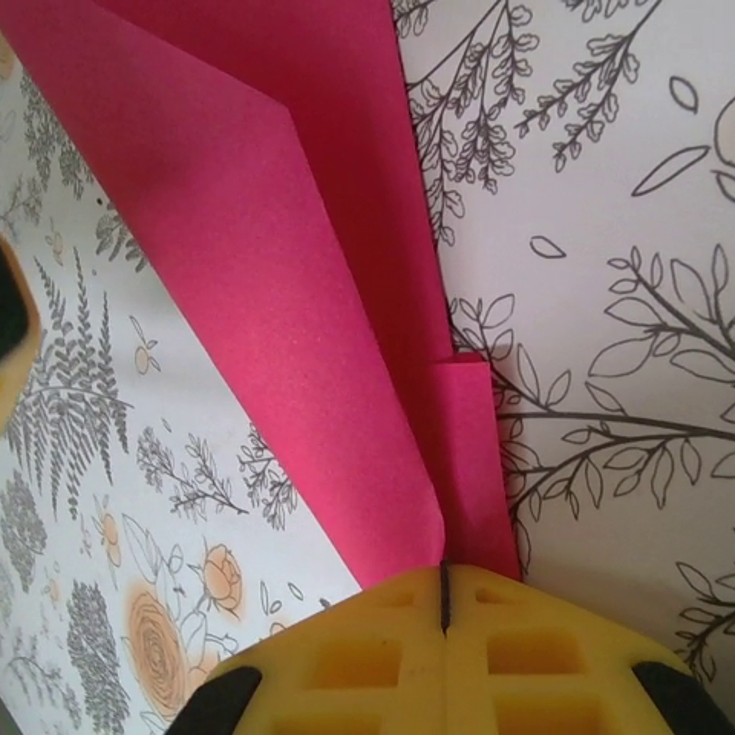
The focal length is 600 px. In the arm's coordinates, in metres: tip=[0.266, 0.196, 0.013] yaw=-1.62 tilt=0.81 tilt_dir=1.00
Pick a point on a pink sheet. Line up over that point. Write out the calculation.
Pink sheet: at (241, 126)
Spot straight below the gripper: (460, 587)
Offset right in the image ≈ -0.031 m
Offset up in the image ≈ 0.075 m
Image right, in the arm's axes = (cos(yaw), sin(yaw)) = (cos(-1.62), sin(-1.62)) = (-0.049, -0.999)
Image up, in the arm's axes = (-sin(yaw), cos(yaw)) = (0.999, -0.049)
Move = offset right · image right + offset up · image up = -0.031 · (-0.049, -0.999) + 0.075 · (0.999, -0.049) = (0.076, 0.027) m
Goal = tip + move = (0.266, 0.196) + (0.076, 0.027) = (0.342, 0.223) m
Distance to move = √(0.076² + 0.027²) = 0.081 m
Lined up before the move (within 0.02 m)? 0.081 ≥ 0.02, so no
